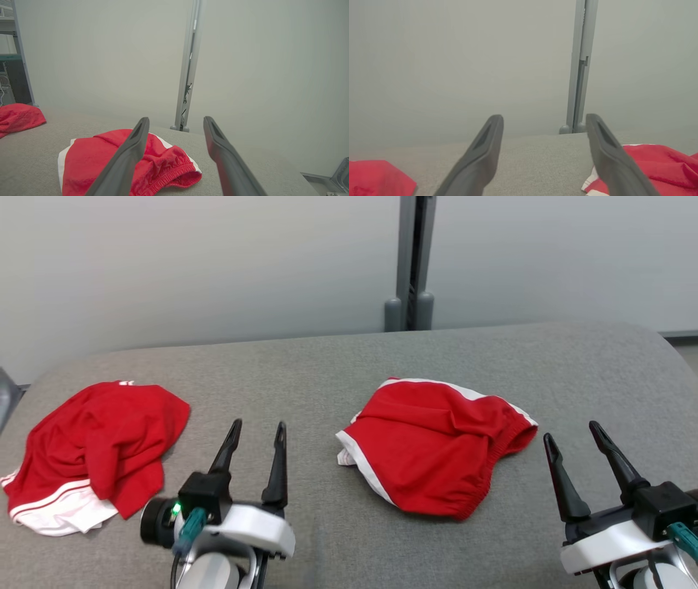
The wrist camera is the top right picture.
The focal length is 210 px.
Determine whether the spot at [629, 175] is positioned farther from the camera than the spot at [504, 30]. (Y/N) N.
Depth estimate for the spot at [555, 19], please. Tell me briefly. Roughly 62.9 cm.
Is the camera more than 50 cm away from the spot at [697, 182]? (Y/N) N.
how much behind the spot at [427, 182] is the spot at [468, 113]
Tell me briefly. Around 36.7 cm deeper.
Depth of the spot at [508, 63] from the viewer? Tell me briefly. 65.3 cm from the camera.
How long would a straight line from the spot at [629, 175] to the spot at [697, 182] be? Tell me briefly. Roughly 26.4 cm.
